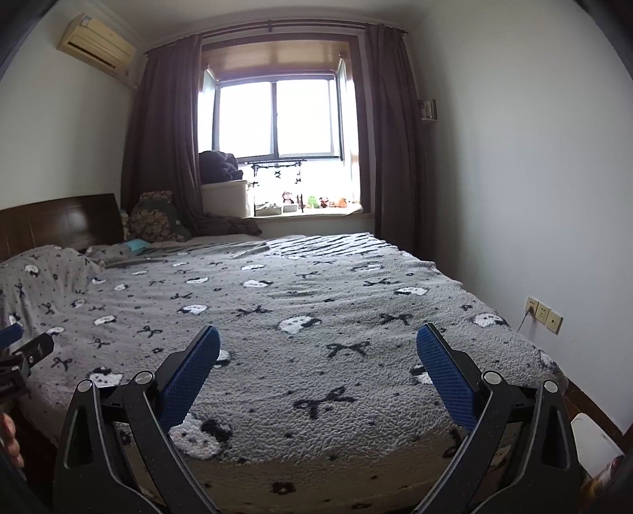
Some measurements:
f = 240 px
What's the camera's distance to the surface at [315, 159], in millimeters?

approx. 2441 millimeters

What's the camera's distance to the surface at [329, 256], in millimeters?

approx. 1044 millimeters

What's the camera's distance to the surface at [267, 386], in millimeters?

approx. 339 millimeters

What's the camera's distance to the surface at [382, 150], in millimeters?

approx. 1706 millimeters

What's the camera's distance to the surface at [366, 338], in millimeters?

approx. 457 millimeters

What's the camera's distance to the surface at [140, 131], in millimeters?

approx. 1496 millimeters

